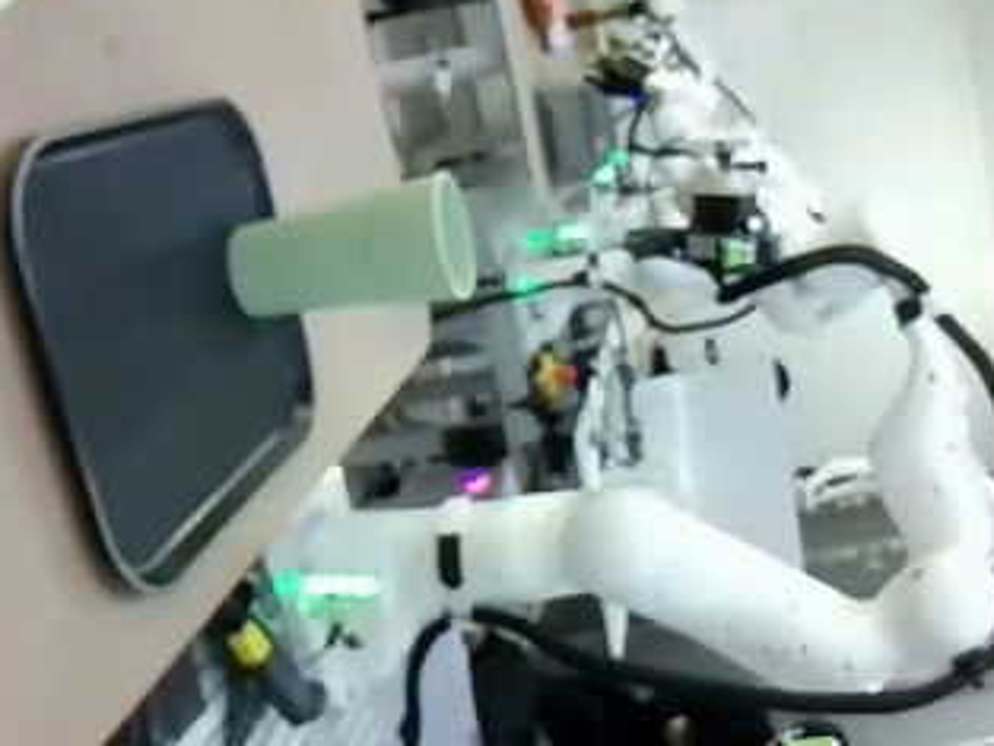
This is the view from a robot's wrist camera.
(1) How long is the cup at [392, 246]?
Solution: 7 inches
